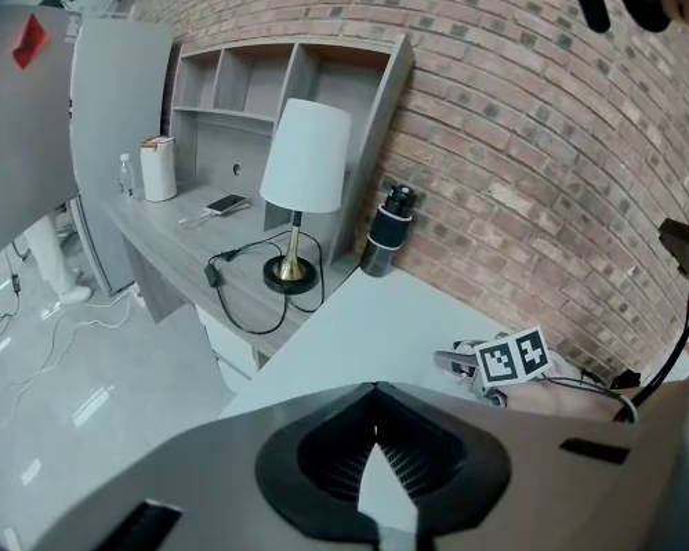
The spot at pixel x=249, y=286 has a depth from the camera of 47.0 cm.
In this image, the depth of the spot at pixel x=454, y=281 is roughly 59.4 cm.
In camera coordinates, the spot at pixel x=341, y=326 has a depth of 42.3 cm.
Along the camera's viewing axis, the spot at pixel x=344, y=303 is 47.9 cm out.
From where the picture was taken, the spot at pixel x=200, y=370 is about 90.7 cm away.
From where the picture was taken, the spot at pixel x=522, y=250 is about 45.6 cm away.
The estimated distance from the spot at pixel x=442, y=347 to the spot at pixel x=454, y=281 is 24.8 cm.
